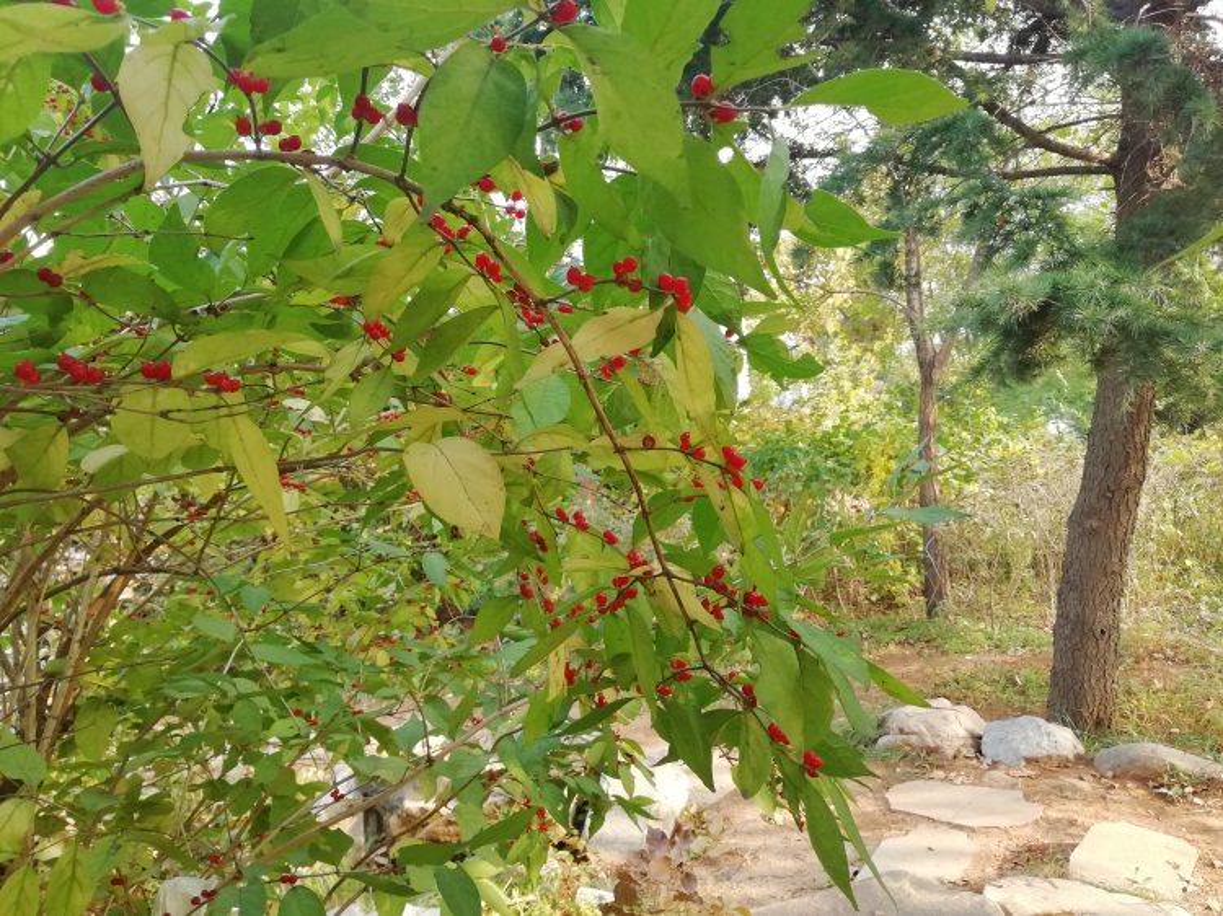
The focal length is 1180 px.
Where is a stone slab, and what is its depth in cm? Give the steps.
Position in the image: (962, 804)
Endpoints: (887, 794), (1042, 812)
Apparent size = √((1042 − 887)² + (812 − 794)²) = 156 px
Real size ≈ 61.0 cm
Distance = focal length × real size ÷ apparent size = 1180 × 61.0 ÷ 156 = 461.4 cm
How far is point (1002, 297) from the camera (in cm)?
464.0
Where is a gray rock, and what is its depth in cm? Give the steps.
Position in the image: (883, 905)
Endpoints: (752, 911), (997, 905)
Apparent size = √((997 − 752)² + (911 − 905)²) = 245 px
Real size ≈ 75.4 cm
Distance = focal length × real size ÷ apparent size = 1180 × 75.4 ÷ 245 = 363.2 cm
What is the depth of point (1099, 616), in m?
5.251
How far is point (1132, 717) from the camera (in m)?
5.336
